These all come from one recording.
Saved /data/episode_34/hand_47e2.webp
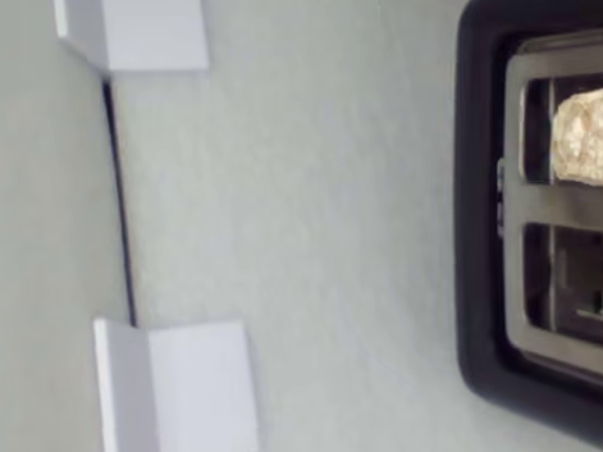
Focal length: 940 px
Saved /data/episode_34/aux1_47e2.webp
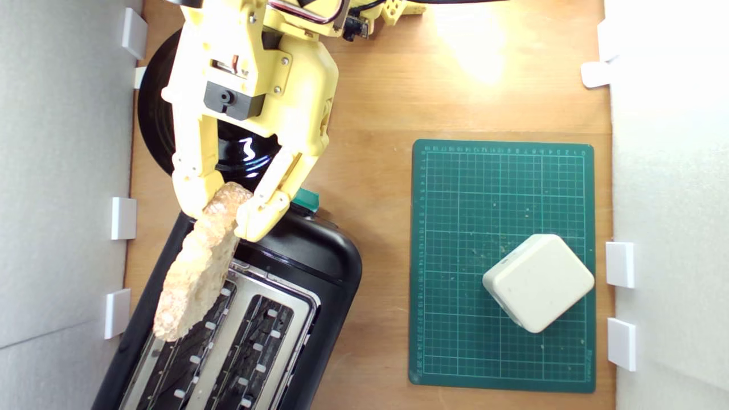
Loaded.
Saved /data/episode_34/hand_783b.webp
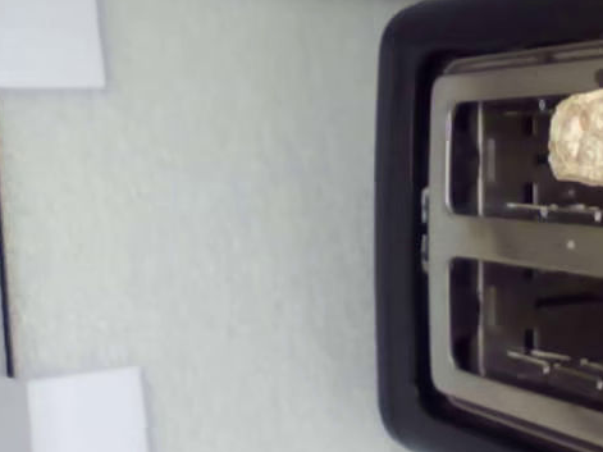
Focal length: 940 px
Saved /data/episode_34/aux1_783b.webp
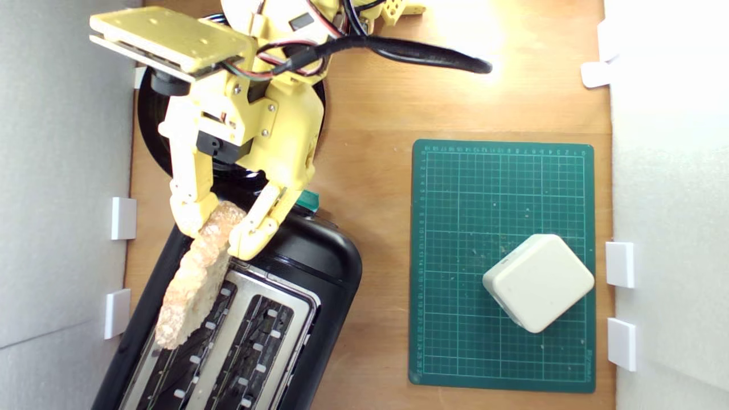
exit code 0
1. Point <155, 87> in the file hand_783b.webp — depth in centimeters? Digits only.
56.7
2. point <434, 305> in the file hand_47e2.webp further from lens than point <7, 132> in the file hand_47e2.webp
Yep.
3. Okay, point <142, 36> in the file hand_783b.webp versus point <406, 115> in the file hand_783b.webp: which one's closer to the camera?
point <406, 115> in the file hand_783b.webp
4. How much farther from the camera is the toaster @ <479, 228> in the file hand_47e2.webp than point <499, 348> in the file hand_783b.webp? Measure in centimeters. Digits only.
7.1
